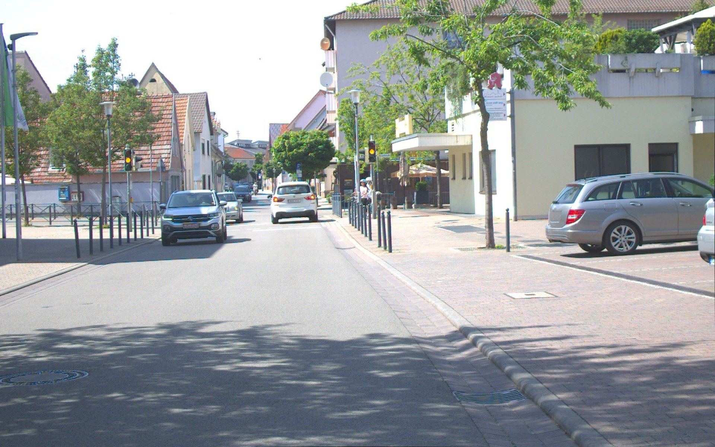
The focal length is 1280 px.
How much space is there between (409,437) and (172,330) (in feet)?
18.1

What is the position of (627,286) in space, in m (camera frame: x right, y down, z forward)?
(3.48, 0.85, 16.31)

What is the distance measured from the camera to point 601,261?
21.1 metres

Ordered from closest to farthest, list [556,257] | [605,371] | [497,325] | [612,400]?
1. [612,400]
2. [605,371]
3. [497,325]
4. [556,257]

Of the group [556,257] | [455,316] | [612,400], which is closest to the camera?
[612,400]

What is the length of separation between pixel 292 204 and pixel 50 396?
4032 centimetres

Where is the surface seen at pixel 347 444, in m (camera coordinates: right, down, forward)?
(-0.04, 1.29, 7.36)

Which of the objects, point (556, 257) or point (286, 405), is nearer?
point (286, 405)

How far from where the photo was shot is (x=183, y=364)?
1046 centimetres

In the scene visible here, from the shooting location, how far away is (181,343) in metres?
11.7

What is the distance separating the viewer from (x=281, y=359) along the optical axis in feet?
35.1

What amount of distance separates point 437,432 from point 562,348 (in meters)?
3.33

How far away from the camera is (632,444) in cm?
704

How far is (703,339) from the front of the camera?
1110 centimetres

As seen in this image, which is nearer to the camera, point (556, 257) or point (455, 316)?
point (455, 316)

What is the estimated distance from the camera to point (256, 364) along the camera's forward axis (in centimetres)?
1060

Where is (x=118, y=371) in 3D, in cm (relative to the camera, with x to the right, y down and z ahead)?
(-188, 120, 1012)

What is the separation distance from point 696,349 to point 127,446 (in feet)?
17.2

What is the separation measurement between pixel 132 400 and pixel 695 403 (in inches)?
150

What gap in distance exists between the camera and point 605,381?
9381 mm

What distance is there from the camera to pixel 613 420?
781 cm

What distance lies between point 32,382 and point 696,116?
116ft

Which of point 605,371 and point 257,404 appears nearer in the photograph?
point 257,404
